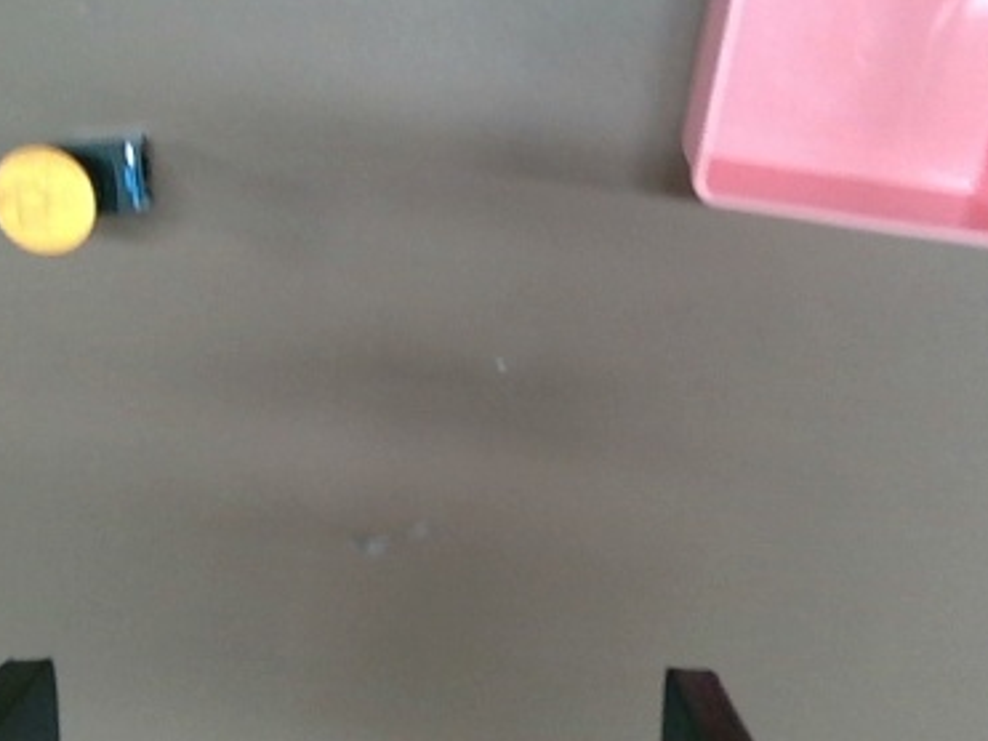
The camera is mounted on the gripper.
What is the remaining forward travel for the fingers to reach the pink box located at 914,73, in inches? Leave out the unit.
11.0

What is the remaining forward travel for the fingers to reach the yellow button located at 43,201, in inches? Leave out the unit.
8.9

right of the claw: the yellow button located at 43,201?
no

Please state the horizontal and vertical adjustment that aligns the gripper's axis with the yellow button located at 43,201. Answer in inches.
5.2 left, 3.0 up

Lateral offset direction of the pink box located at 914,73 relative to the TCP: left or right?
right

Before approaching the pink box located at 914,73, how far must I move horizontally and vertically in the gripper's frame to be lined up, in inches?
8.4 right, 5.1 up

